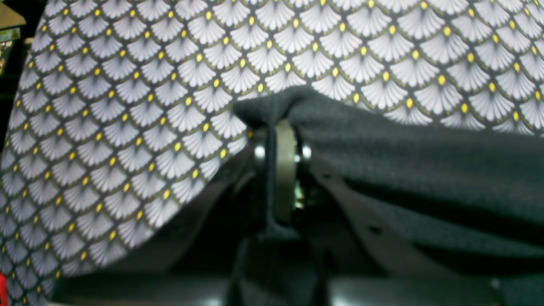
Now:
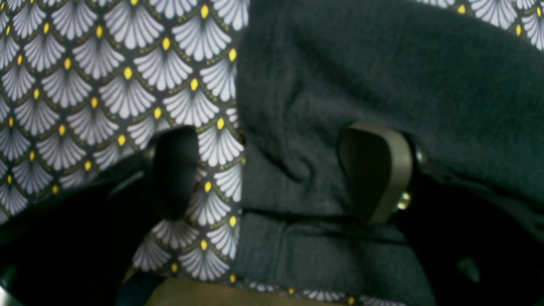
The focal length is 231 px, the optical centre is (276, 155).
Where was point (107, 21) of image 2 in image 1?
[145, 207]
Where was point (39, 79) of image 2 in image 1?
[89, 245]
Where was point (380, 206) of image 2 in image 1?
on the gripper
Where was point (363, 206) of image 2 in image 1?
on the gripper
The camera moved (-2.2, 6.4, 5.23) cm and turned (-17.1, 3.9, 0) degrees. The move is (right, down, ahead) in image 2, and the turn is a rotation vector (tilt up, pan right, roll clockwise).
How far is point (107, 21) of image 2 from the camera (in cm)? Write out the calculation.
Match in image 1: (145, 207)
Lens distortion: small
With the camera's turn undone = (145, 207) rotated by (17.1, -3.9, 0) degrees = (127, 138)
Shift in y = 138 - 21 = 117 px
Pixels from centre = 138 - 155 = -17 px
Depth = (focal length × move down - pixels from centre × move ahead) / shift = (231 × 6.4 - (-17) × 5.23) / 117 = (1478.4 - (-88.91)) / 117 = 1567.31 / 117 = 13.4 cm
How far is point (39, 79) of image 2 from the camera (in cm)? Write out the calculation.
Match in image 1: (89, 245)
Lens distortion: small
With the camera's turn undone = (89, 245) rotated by (17.1, -3.9, 0) degrees = (76, 175)
Shift in y = 175 - 79 = 96 px
Pixels from centre = 175 - 155 = 20 px
Depth = (focal length × move down - pixels from centre × move ahead) / shift = (231 × 6.4 - 20 × 5.23) / 96 = (1478.4 - 104.6) / 96 = 1373.8 / 96 = 14.3 cm
